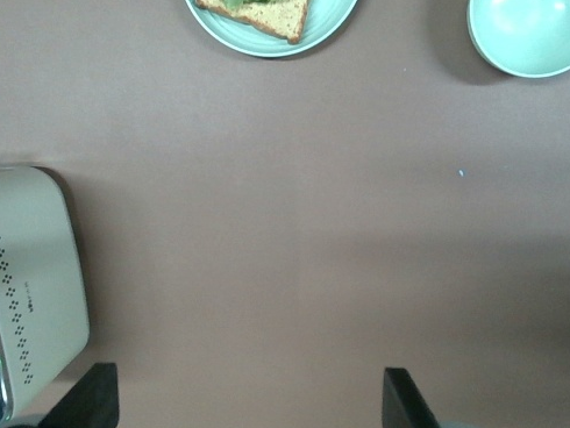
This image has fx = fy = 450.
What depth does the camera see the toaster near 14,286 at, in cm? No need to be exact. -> That's 43 centimetres.
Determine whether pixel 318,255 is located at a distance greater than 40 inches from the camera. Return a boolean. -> False
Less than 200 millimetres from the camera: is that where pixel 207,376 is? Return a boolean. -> False
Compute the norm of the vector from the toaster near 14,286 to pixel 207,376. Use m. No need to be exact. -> Around 0.27 metres.
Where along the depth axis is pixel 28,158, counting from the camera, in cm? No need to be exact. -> Close to 54 centimetres.
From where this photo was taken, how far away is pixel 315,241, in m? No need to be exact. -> About 0.54 metres from the camera.
